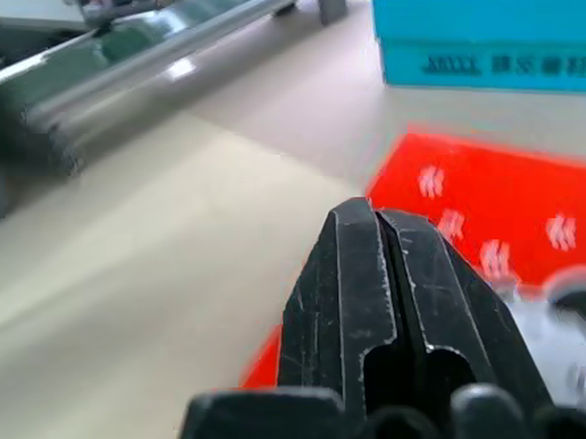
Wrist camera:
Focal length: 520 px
Q1. Report the depth value at pixel x=414, y=438.
A1. 5.6 cm

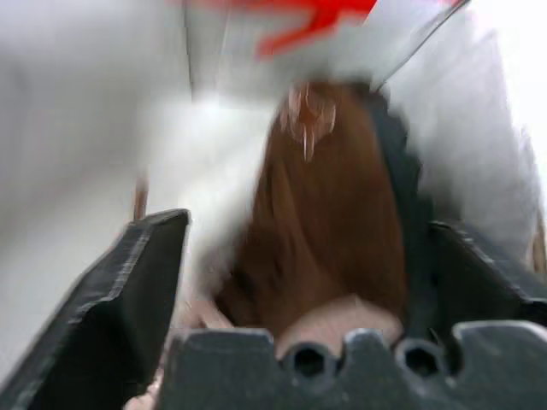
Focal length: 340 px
Q2. Report the depth value at pixel x=481, y=301.
A2. 7.3 cm

